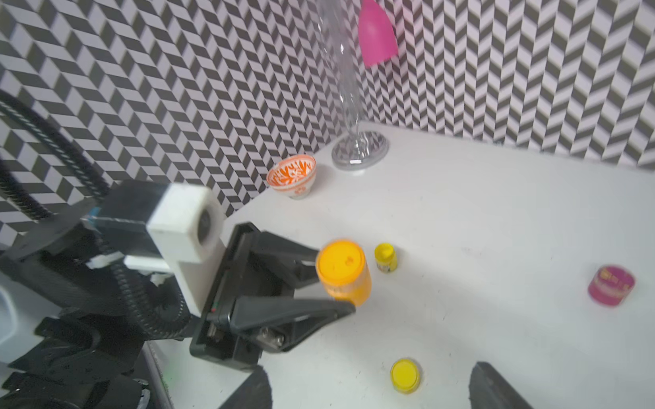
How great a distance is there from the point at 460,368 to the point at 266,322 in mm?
240

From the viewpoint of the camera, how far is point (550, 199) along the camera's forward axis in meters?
0.42

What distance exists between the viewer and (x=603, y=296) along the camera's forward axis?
0.890 feet

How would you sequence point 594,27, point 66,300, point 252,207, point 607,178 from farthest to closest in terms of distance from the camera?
point 252,207 > point 607,178 > point 594,27 > point 66,300

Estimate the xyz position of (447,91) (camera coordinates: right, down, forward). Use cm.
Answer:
(27.4, -23.5, 59.7)

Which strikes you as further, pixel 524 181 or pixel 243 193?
pixel 243 193

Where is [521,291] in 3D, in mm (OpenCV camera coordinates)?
(257, 107, 319)

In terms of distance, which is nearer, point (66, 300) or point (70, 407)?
point (66, 300)

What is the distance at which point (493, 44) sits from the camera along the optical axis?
0.48 meters

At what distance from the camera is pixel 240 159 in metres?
0.69

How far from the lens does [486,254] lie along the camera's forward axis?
376mm

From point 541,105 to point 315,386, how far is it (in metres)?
0.58

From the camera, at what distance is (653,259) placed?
30.0cm

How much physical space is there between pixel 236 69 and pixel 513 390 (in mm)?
697

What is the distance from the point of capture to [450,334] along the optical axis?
1.000ft

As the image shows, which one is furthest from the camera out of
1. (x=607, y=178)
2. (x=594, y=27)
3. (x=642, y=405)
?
(x=607, y=178)

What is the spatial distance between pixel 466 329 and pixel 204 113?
2.037ft

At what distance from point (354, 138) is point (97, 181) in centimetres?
59.8

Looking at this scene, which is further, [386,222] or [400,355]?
[386,222]

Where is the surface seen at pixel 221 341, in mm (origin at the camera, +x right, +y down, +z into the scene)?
(-72, 89, 184)

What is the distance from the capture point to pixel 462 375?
270mm

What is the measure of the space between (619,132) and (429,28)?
38.3 cm

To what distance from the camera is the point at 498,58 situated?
48.8 centimetres
